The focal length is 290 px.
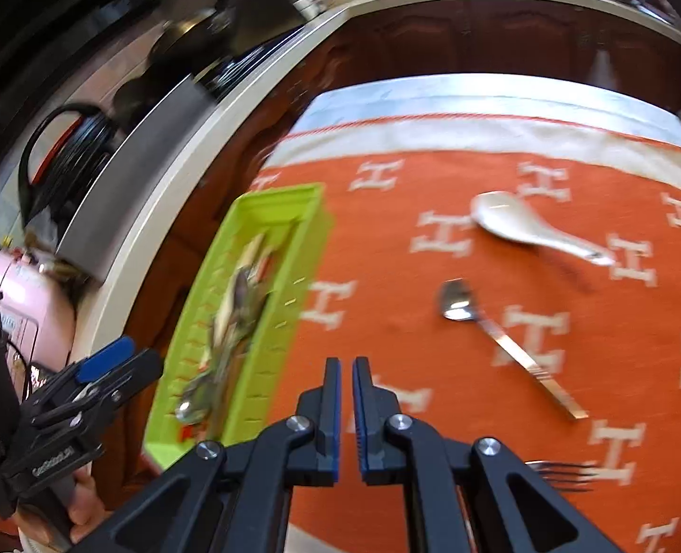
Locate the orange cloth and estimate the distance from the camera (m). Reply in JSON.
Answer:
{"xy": [436, 177], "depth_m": 0.263}

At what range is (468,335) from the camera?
18.7cm

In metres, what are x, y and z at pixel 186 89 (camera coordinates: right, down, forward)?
(-0.257, -0.319, 0.362)

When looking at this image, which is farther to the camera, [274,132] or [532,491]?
[274,132]

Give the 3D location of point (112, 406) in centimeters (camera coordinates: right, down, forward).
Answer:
(-11.8, 6.5, 10.3)

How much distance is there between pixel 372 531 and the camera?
0.472ft

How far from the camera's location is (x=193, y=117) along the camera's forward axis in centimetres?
39.0

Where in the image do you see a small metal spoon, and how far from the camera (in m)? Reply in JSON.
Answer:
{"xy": [498, 338], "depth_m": 0.176}

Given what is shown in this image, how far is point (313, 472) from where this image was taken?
6.3 cm

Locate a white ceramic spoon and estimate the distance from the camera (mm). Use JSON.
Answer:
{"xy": [522, 224], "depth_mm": 196}

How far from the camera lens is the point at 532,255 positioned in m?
0.190

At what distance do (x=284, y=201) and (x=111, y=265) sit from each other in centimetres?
27.2

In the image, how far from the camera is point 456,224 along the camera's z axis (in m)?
0.231

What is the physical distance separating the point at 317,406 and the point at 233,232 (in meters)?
0.264

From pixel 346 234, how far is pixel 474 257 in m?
0.122

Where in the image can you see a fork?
(564,473)

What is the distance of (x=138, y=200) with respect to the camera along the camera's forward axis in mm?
341

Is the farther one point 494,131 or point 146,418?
point 146,418

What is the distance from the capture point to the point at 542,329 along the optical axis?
0.163 m

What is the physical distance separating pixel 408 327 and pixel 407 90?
36.6 cm

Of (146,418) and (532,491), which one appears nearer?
(532,491)

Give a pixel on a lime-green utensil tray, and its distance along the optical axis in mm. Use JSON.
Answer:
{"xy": [303, 248], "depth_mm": 243}
